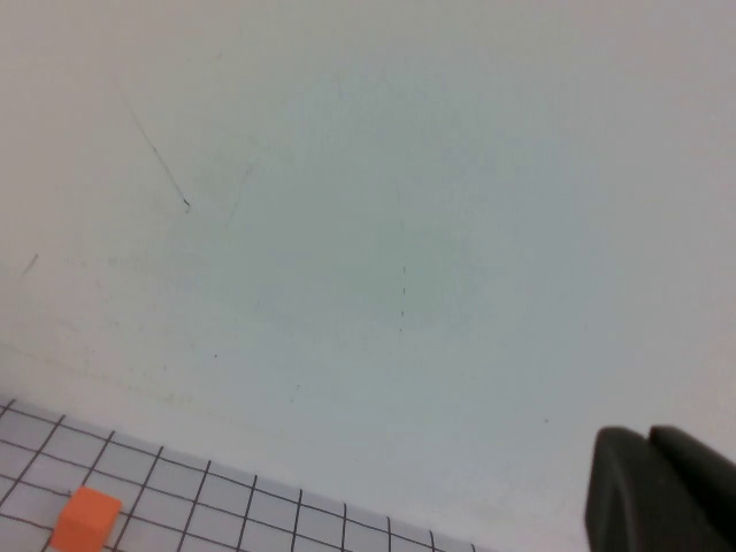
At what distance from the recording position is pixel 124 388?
0.61 m

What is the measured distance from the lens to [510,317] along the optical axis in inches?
23.16

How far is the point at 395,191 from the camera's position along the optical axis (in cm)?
54.2

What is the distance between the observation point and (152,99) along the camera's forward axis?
511mm

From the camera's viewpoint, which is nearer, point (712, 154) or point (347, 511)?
point (712, 154)

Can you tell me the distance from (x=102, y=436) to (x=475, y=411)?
1.077 ft

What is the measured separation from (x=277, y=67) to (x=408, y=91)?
3.82 inches

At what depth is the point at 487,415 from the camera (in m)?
0.63

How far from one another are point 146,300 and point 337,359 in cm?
16.6

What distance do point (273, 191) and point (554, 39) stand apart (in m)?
0.23

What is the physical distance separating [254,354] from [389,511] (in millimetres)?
208

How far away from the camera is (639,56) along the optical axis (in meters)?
0.51

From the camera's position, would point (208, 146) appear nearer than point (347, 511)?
Yes

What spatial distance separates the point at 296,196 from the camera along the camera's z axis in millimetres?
541

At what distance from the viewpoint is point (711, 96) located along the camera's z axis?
1.721 ft

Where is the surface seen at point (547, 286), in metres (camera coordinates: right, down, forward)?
(0.157, 0.003, 0.579)

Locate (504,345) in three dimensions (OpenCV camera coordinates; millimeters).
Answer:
(125, 53, 598)

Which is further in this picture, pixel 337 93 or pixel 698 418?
pixel 698 418

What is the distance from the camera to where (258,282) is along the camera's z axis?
56.9 centimetres

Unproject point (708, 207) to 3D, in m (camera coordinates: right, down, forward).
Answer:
(0.278, -0.061, 0.557)

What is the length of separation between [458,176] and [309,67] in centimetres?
13.9
